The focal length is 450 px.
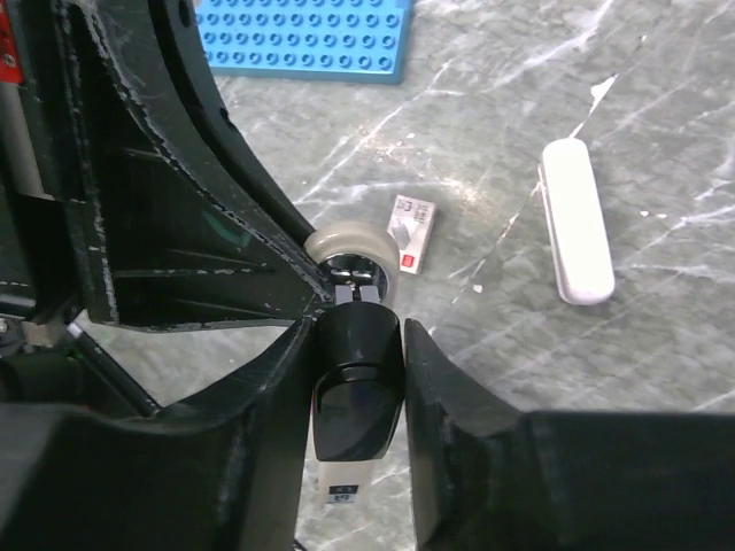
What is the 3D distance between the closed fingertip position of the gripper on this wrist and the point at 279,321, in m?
0.034

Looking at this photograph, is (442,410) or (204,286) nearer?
(442,410)

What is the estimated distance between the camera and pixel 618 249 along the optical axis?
30.6 cm

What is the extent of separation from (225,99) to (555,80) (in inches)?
10.75

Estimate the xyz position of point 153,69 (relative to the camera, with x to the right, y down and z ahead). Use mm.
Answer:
(-57, -52, 114)

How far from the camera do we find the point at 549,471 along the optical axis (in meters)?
0.031

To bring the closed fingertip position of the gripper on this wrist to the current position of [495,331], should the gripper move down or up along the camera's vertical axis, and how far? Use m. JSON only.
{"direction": "down", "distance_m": 0.024}

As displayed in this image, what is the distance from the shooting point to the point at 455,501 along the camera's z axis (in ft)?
0.171

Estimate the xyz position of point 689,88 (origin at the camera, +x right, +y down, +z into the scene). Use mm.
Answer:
(208, -122, 296)

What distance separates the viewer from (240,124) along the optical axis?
1.291 feet

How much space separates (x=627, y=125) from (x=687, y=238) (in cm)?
8.5

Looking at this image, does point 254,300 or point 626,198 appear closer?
point 254,300

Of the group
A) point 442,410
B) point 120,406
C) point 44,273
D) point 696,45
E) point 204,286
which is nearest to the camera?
point 442,410

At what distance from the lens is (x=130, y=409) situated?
41.1 centimetres

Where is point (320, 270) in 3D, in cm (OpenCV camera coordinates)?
(-1.9, -0.1, 15.9)

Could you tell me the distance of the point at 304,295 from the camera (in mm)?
160

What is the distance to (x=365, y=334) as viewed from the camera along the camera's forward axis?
5.21 inches

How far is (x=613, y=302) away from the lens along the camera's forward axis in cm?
30.6

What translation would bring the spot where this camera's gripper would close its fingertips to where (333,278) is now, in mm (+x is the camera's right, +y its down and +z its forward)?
(-10, -17, 11)

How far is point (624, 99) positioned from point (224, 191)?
292mm

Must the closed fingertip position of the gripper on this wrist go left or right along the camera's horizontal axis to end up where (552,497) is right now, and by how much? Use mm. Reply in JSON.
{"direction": "right", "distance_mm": 17}

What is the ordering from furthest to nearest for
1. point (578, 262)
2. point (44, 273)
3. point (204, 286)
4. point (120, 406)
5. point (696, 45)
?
1. point (120, 406)
2. point (696, 45)
3. point (578, 262)
4. point (204, 286)
5. point (44, 273)

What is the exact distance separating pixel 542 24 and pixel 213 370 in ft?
1.250

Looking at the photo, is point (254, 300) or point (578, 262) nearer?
point (254, 300)

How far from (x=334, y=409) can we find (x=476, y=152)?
0.256 meters

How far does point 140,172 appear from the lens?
132mm

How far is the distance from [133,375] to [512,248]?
1.178ft
